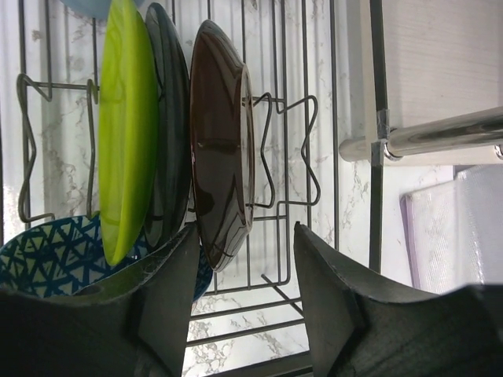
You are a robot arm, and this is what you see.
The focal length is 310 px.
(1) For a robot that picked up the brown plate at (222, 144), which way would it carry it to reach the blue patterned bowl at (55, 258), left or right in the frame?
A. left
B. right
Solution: A
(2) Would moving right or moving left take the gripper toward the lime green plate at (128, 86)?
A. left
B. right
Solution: A
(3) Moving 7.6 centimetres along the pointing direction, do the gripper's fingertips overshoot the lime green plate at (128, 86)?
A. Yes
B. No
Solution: A
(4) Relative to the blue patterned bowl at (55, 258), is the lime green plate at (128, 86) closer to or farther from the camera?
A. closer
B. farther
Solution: A
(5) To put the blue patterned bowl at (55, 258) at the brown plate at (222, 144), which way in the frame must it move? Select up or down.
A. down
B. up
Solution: B
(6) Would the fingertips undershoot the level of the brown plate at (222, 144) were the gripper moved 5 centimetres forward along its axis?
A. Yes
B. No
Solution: B
